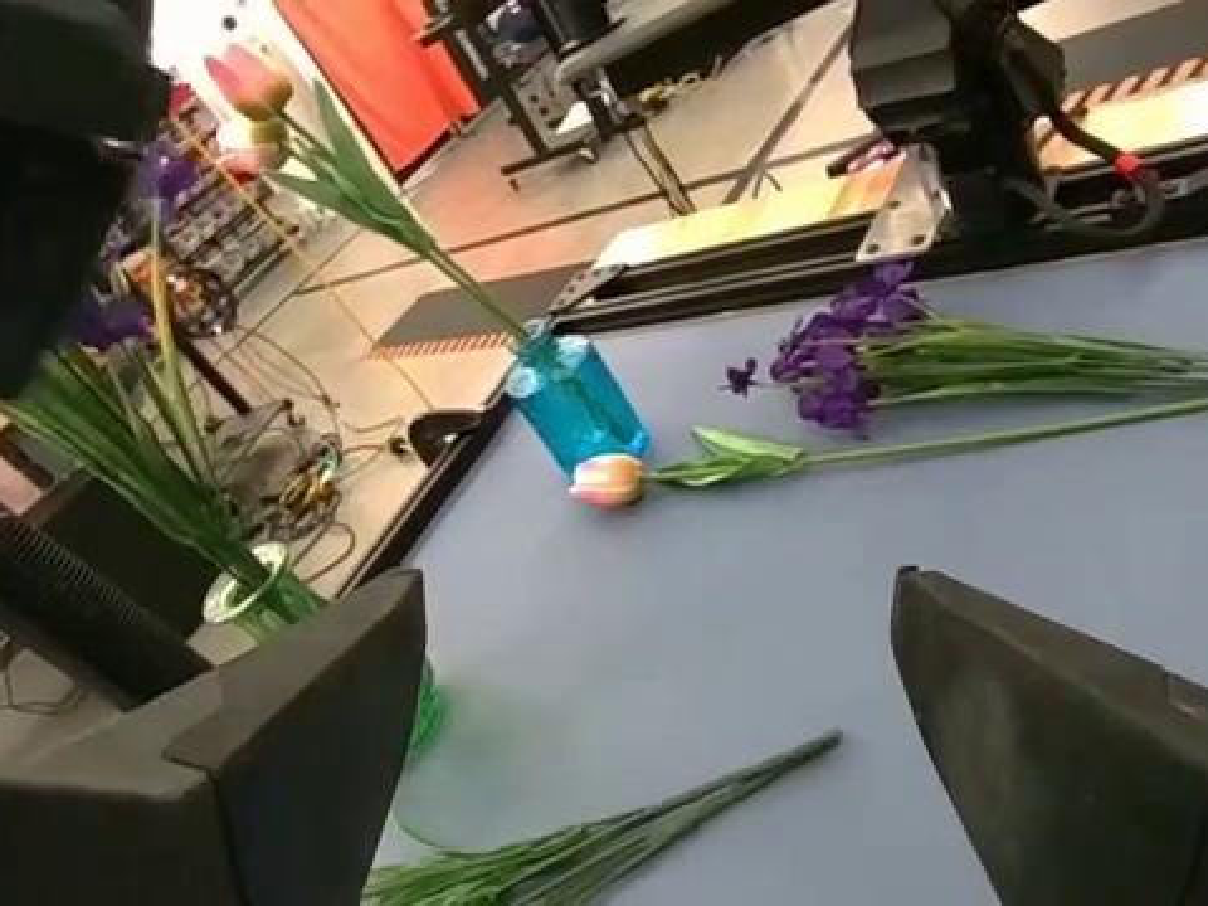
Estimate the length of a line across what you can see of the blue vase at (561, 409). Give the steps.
Real size ≈ 6.0 cm
Edges: (534, 427), (613, 378)
Apparent size = sqrt((613 - 534)^2 + (427 - 378)^2) = 93 px
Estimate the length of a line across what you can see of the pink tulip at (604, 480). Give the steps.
Real size ≈ 4.3 cm
Edges: (572, 480), (640, 480)
Apparent size = 640 - 572 = 68 px
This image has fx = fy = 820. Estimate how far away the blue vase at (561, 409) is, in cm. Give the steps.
Distance = focal length * real size / apparent size = 820 * 6.0 / 93 = 52.9 cm
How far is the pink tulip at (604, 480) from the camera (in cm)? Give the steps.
Distance = focal length * real size / apparent size = 820 * 4.3 / 68 = 51.9 cm
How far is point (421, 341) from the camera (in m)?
3.51
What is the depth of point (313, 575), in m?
2.51
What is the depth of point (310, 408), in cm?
354.9
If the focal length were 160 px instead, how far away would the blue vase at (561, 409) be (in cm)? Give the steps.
Distance = focal length * real size / apparent size = 160 * 6.0 / 93 = 10.3 cm
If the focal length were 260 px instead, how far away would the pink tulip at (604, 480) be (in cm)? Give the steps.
Distance = focal length * real size / apparent size = 260 * 4.3 / 68 = 16.4 cm
